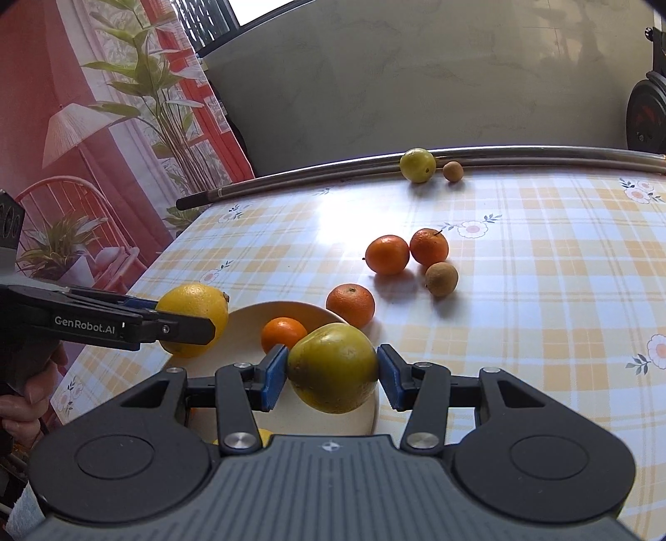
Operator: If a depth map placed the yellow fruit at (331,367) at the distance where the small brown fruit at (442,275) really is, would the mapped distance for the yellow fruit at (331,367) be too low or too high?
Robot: too high
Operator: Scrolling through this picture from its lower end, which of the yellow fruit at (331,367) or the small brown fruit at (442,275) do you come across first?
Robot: the yellow fruit
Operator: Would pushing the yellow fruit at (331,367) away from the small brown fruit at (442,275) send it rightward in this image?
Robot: no
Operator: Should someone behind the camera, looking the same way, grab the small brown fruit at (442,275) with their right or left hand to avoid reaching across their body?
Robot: right
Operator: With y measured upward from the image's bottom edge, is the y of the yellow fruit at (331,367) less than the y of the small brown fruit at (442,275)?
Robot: yes
